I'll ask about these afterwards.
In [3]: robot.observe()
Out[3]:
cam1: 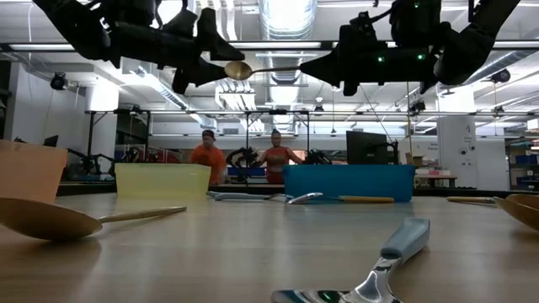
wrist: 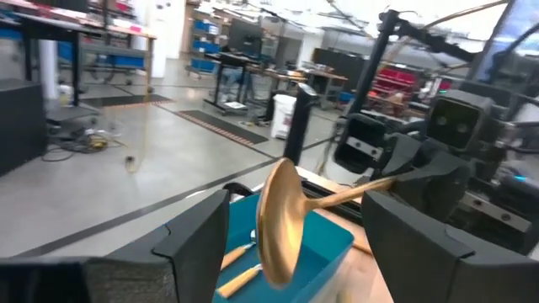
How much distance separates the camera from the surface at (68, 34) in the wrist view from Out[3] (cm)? 268
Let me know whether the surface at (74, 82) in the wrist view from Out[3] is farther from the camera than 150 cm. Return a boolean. true
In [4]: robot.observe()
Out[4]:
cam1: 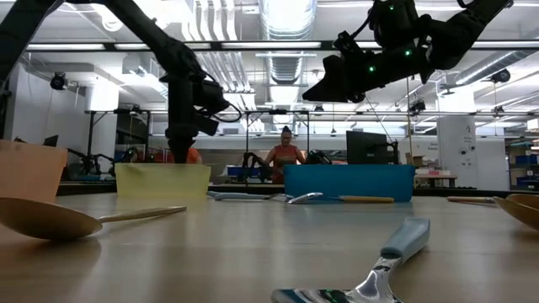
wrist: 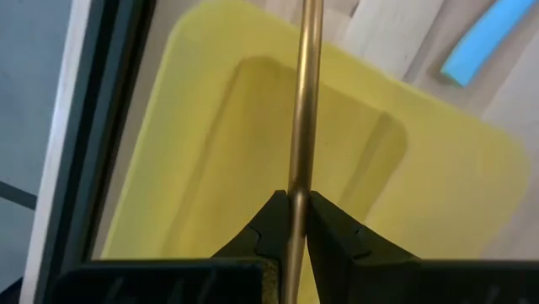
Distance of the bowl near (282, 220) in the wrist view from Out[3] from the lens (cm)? 11
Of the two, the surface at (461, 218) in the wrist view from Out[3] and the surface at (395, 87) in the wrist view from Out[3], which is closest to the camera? surface at (461, 218) in the wrist view from Out[3]
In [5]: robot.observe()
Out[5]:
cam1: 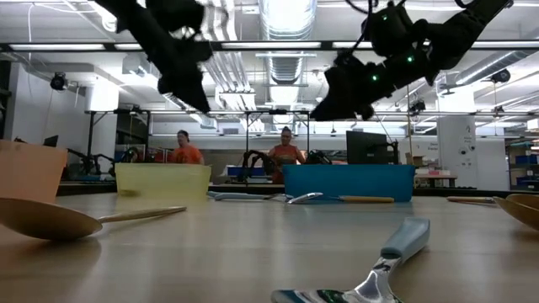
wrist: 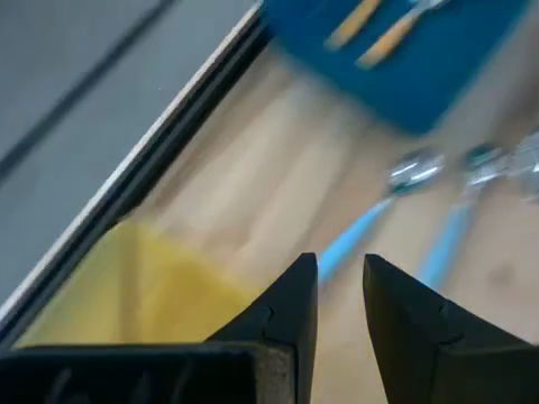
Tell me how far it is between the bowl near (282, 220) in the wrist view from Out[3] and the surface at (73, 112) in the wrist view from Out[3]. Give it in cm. 351
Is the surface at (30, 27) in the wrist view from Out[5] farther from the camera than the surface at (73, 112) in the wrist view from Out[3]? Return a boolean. false
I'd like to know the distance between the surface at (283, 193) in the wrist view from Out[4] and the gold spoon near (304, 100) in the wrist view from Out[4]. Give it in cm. 4
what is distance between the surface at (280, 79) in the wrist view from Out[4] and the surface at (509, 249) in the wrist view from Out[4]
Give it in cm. 18
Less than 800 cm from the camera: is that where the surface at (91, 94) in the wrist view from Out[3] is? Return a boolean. true
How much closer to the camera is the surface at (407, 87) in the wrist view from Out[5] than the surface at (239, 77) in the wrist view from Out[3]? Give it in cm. 471
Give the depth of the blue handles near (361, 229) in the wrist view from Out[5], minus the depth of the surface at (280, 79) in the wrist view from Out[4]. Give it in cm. 13
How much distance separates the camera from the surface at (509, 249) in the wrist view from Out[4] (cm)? 17
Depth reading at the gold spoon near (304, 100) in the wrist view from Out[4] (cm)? 9
